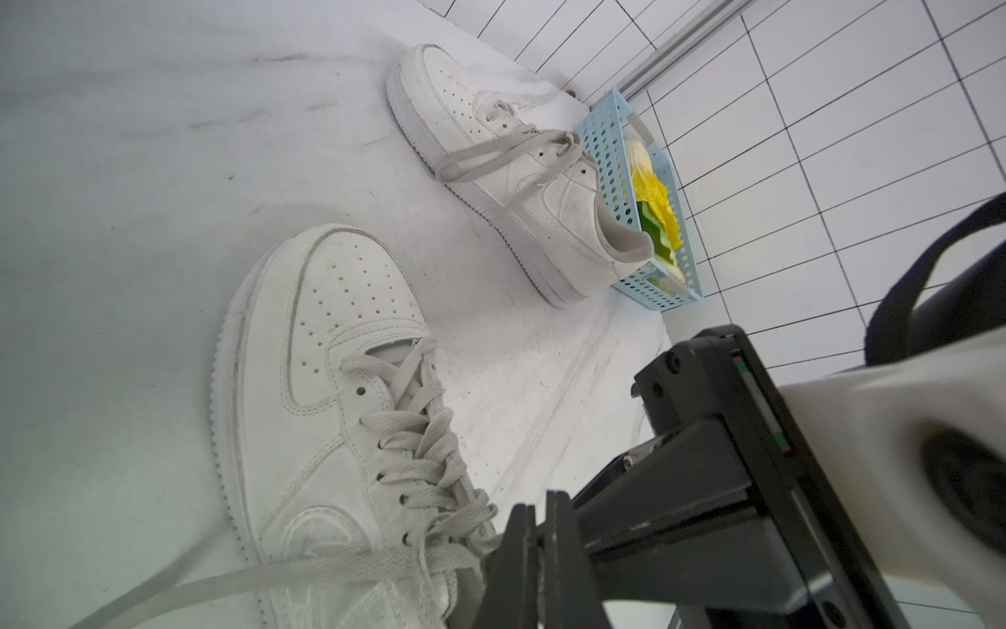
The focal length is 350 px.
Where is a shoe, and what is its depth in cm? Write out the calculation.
Position in the image: (518, 171)
Edges: (472, 207), (556, 130)
Apparent span = sqrt((556 - 472)**2 + (207 - 130)**2) = 114 px
True span ~ 9.9 cm
Distance = focal length * true span / apparent span = 350 * 9.9 / 114 = 30.4 cm
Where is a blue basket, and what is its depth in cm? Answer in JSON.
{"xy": [651, 286], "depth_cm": 50.1}
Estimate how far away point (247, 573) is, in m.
0.154
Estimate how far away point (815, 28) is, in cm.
49.5
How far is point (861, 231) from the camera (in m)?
0.492
